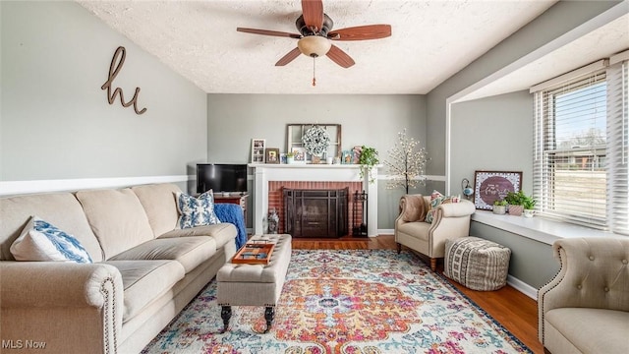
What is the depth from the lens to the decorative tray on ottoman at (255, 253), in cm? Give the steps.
Edge pixels: (234, 255), (271, 255)
Physical size across the view ≈ 30.8 cm
Size in pixels = 271 - 234 = 37 px
Focal length ≈ 260 px
Depth = focal length * physical size / size in pixels = 260 * 30.8 / 37 = 216.4 cm
